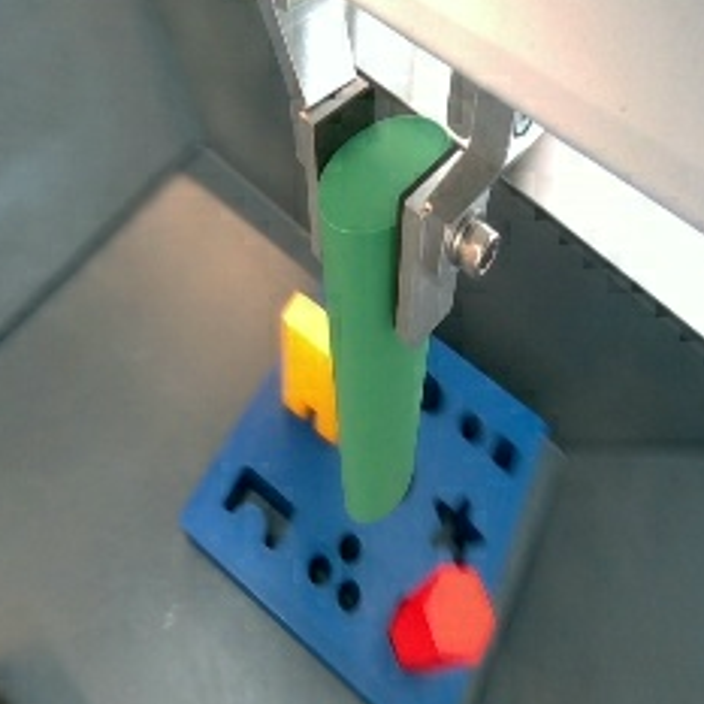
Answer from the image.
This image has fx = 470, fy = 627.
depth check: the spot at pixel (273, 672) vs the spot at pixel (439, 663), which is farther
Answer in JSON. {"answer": "spot at pixel (273, 672)"}
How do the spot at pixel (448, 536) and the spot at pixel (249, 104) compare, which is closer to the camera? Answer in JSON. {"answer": "spot at pixel (448, 536)"}
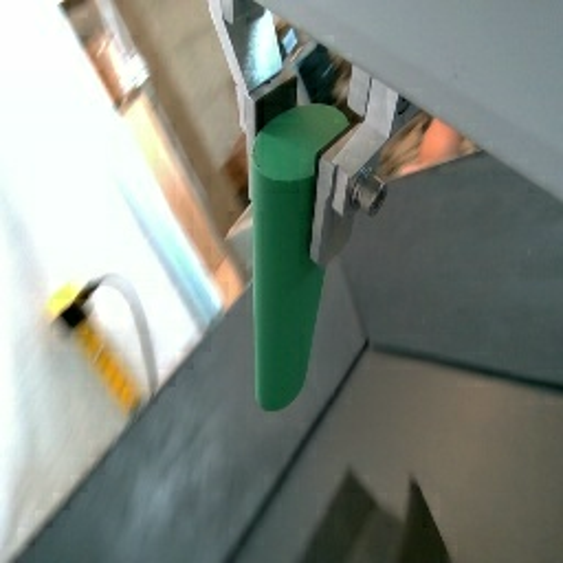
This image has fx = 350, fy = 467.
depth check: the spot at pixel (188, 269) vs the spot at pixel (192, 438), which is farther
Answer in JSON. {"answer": "spot at pixel (188, 269)"}
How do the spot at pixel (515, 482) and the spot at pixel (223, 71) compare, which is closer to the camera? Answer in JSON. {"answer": "spot at pixel (515, 482)"}
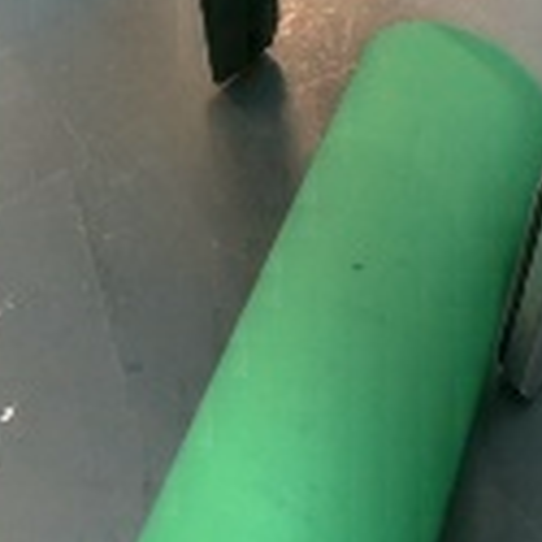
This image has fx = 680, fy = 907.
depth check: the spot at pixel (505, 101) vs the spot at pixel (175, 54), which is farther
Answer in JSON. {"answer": "spot at pixel (175, 54)"}
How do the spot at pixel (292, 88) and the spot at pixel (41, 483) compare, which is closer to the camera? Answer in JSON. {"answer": "spot at pixel (41, 483)"}
